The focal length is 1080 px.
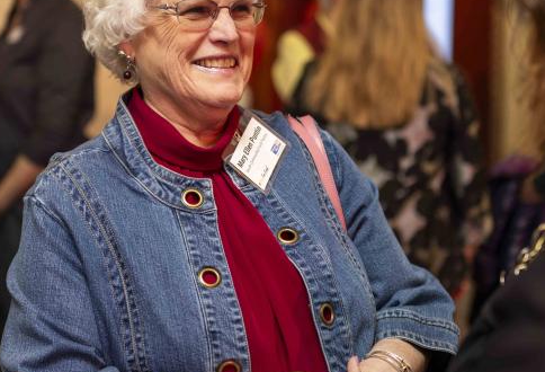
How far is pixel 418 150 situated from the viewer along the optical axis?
300 cm

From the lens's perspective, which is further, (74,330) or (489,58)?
(489,58)

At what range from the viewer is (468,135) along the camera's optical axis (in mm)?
3093

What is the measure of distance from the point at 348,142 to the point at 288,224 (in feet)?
4.98

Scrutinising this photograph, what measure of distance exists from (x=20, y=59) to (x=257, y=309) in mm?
2063

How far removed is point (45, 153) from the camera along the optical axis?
3193 mm

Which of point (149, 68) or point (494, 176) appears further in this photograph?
point (494, 176)

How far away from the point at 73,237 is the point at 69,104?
1902mm

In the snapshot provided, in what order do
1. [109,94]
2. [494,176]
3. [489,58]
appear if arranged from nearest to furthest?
1. [494,176]
2. [109,94]
3. [489,58]

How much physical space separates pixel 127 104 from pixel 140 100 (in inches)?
0.7

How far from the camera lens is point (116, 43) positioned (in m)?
1.53

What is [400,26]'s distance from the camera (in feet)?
9.86

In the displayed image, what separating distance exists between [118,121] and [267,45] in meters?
4.02

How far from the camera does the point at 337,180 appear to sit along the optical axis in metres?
1.61

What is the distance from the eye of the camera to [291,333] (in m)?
1.42

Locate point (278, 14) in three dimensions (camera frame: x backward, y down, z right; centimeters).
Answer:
(-573, -91, 3)

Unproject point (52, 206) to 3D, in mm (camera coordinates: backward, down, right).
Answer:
(-1373, 26, -274)

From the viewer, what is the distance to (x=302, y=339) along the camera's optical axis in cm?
143

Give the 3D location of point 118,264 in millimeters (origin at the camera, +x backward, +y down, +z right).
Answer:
(-1370, 98, -192)

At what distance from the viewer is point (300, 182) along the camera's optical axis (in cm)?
153

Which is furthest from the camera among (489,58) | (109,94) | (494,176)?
(489,58)

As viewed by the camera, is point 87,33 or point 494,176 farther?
point 494,176

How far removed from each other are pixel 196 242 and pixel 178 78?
239mm
